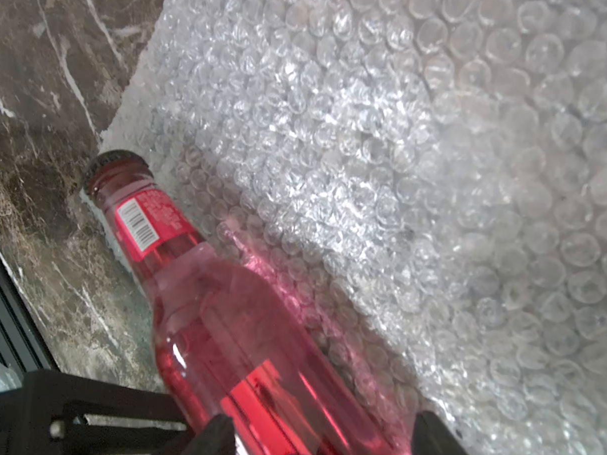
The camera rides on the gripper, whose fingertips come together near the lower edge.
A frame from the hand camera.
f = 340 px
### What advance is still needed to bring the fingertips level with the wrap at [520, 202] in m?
0.041 m

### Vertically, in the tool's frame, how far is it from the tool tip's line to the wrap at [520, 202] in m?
0.049 m up

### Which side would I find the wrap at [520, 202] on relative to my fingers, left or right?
right

